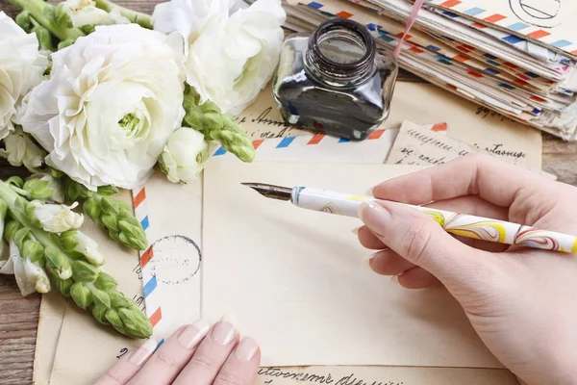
Not the length, the width: how wide is the glass ink bottle? Use inches.
Answer: 2.3
Longest visible extent of the aged yellowed paper @ [317, 278]? Use inches.
Answer: 6.3
Estimate the true distance between the glass ink bottle @ [335, 80] and the aged yellowed paper @ [317, 278]. Use inches.
Answer: 3.7
Work out how far the glass ink bottle is from the camera's viewpoint. Use inches.
Answer: 18.8
